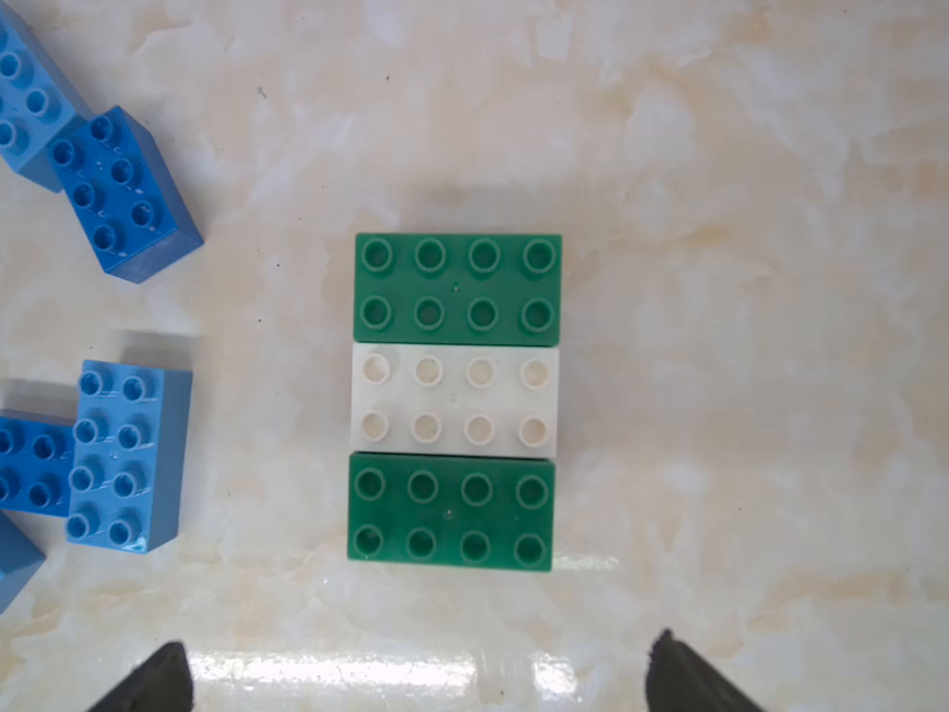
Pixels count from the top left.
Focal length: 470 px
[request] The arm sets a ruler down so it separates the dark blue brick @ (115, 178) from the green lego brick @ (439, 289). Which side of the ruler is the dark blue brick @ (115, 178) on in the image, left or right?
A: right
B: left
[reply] B
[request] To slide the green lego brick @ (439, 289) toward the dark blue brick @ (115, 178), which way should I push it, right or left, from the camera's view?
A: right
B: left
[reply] B
